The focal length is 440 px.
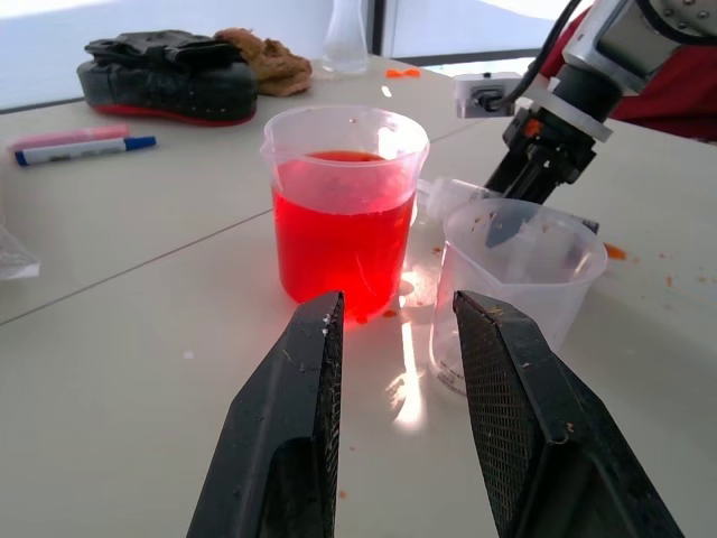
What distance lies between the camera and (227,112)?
53.2cm

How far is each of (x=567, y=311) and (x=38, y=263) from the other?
0.318m

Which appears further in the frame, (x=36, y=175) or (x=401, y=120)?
(x=36, y=175)

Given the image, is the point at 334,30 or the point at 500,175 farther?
the point at 334,30

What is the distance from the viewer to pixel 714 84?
85.5 cm

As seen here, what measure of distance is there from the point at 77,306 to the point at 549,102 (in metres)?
0.337

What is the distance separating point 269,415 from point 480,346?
0.043 m

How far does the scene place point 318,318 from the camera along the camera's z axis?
0.084m

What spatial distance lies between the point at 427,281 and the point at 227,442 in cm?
27.0

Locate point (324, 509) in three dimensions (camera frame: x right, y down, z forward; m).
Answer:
(-0.005, 0.037, 0.067)

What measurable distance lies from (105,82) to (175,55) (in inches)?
4.05

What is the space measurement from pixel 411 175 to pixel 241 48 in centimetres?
46.9

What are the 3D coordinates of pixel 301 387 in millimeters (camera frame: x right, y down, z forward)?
(-8, 18, 67)

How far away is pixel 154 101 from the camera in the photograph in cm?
51.9

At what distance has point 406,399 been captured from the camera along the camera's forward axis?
0.796 feet

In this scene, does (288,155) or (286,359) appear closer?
(286,359)

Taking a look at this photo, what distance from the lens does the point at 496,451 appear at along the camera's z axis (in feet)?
0.244

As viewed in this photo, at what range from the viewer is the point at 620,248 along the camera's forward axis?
0.379 metres

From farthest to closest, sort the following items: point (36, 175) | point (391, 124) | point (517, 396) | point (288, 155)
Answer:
point (36, 175), point (391, 124), point (288, 155), point (517, 396)

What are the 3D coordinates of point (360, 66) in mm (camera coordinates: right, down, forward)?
(6, -354, 771)

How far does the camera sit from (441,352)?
0.772 feet

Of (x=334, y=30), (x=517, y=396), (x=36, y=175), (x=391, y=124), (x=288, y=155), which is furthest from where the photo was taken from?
(x=334, y=30)

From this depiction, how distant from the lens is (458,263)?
20.8cm
